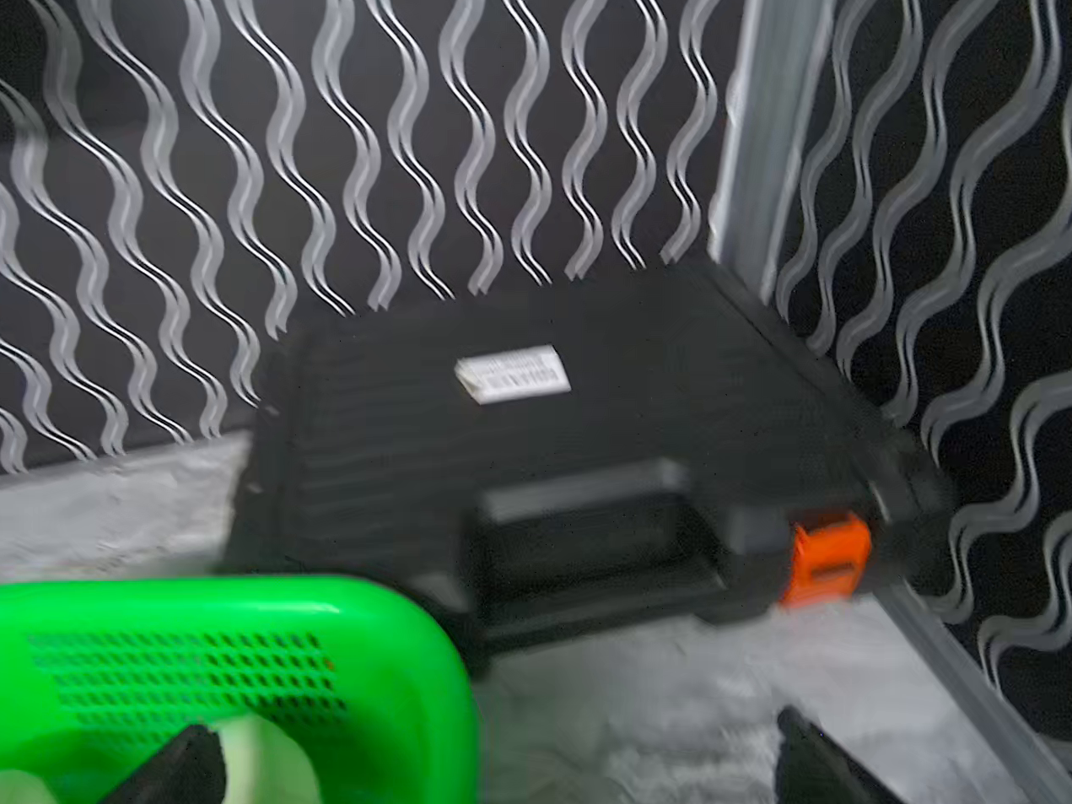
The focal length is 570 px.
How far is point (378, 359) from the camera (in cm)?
40.1
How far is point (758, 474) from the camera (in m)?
0.288
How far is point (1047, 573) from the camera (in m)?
0.270
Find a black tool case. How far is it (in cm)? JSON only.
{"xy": [609, 500], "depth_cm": 29.9}
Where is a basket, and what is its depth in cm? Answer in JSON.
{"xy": [47, 680], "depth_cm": 25.9}
